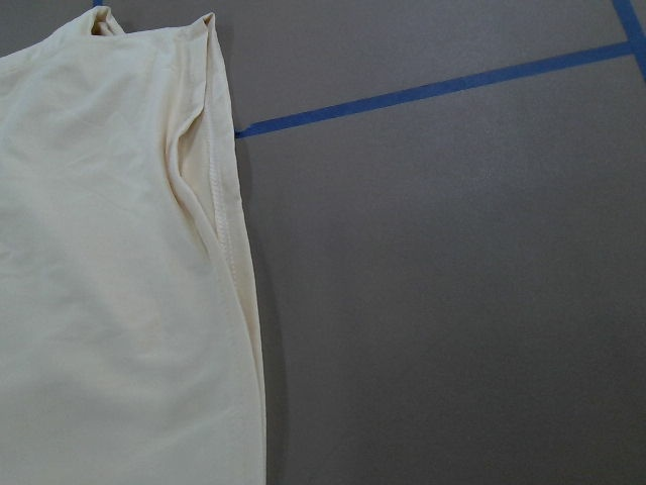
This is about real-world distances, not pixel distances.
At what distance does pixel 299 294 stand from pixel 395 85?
157mm

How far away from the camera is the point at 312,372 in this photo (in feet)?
0.871

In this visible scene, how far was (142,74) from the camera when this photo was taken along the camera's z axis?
1.223 ft

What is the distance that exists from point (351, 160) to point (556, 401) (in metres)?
0.181

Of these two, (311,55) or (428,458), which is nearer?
(428,458)

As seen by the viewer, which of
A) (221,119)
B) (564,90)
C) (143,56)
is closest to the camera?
(564,90)

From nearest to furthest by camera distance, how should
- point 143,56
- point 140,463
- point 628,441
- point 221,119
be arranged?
point 628,441 < point 140,463 < point 221,119 < point 143,56

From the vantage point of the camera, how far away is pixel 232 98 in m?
0.347

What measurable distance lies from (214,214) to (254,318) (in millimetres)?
77

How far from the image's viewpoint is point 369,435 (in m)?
0.248

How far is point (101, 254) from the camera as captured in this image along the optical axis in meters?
0.315

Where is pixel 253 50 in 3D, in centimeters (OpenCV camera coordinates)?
(-5.4, -14.7, 35.9)

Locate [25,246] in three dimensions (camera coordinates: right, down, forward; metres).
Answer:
(-0.211, 0.004, 0.330)

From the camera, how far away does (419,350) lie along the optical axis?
0.257 m

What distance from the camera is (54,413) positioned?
28.0cm

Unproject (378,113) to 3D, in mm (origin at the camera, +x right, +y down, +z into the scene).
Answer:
(36, -86, 314)

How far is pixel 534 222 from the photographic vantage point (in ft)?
0.873

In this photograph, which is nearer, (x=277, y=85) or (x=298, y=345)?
(x=298, y=345)

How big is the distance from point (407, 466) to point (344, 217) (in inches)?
5.68

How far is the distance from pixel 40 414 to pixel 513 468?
0.884ft

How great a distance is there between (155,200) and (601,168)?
0.281 meters

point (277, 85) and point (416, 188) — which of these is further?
point (277, 85)

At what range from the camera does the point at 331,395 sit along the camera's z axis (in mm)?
259
